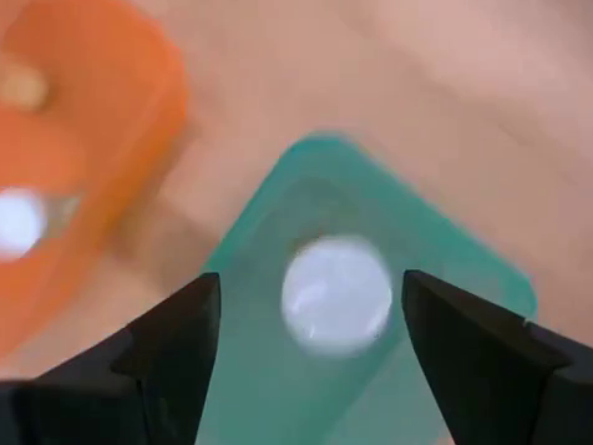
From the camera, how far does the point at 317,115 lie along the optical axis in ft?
0.760

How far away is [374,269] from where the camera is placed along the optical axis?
16.6 centimetres

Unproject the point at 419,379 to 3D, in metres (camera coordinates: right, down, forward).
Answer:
(0.073, 0.093, 0.243)

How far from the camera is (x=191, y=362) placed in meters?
0.078

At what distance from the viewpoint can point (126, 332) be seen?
6.9 centimetres

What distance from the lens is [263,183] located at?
0.233m

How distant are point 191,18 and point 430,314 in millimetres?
211

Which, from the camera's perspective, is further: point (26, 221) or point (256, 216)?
point (256, 216)

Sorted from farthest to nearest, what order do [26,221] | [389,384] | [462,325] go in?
[389,384] → [26,221] → [462,325]

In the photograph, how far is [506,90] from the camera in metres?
0.233

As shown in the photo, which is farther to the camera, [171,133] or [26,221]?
[171,133]

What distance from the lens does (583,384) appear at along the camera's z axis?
0.057 m

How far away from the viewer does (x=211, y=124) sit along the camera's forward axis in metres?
0.231

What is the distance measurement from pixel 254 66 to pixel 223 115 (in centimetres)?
3.2

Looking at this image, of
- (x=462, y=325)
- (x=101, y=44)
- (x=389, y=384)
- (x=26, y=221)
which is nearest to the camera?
(x=462, y=325)

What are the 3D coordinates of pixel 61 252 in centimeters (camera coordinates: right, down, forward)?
(-13.8, 1.8, 23.2)

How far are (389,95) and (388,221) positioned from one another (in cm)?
7.1

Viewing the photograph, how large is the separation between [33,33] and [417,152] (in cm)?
22.9

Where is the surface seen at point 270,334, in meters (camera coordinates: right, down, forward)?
(-0.015, 0.066, 0.240)

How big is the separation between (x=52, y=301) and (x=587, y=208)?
317 mm

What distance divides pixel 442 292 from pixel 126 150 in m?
0.196

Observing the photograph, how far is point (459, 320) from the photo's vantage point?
0.081m

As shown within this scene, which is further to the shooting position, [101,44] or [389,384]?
[389,384]
